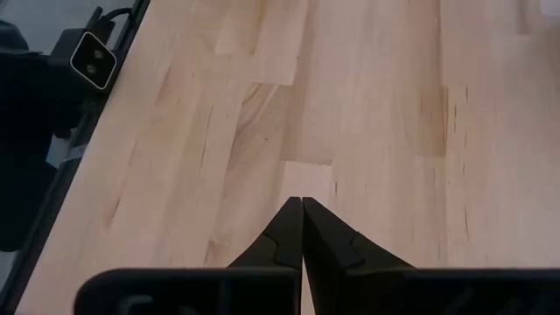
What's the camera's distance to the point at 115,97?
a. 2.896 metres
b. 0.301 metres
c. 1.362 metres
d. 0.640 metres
b
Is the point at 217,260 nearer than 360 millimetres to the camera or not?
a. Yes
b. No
a
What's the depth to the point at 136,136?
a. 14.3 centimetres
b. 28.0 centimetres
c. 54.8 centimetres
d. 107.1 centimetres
b
